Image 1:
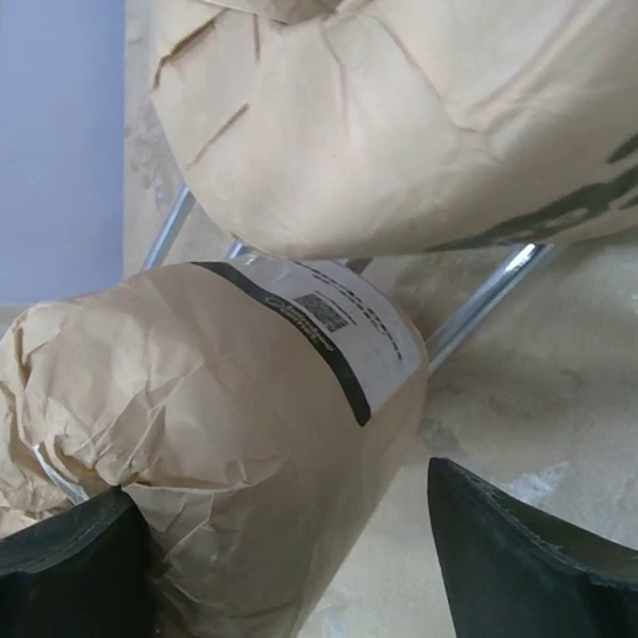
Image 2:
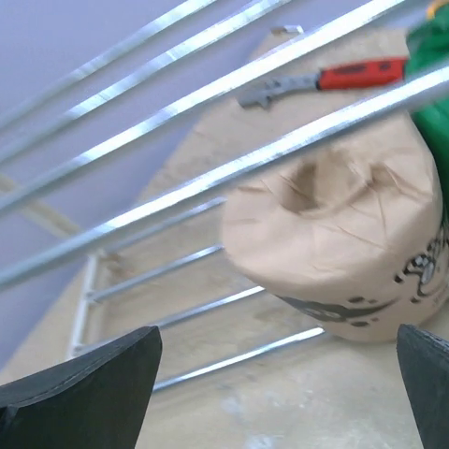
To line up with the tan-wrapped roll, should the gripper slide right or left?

right

